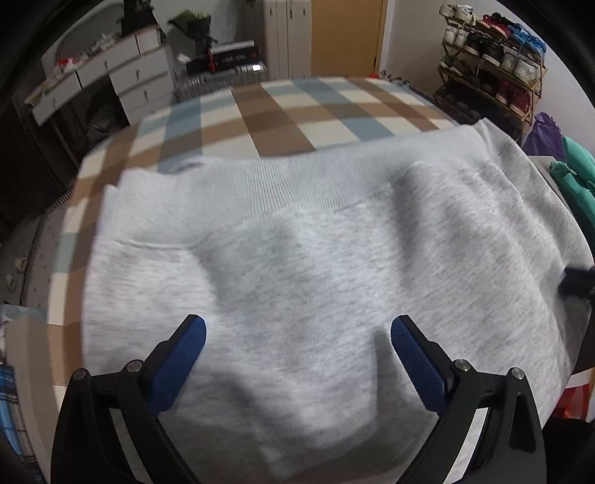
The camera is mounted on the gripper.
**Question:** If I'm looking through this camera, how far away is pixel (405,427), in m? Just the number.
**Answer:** 0.080

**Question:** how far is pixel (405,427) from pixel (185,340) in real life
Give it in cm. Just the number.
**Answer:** 11.3

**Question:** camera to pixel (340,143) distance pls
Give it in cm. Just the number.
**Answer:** 22.8

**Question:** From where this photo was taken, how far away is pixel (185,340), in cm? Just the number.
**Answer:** 8.1

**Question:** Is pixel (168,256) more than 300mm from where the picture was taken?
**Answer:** nope

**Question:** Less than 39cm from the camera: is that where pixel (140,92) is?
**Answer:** nope

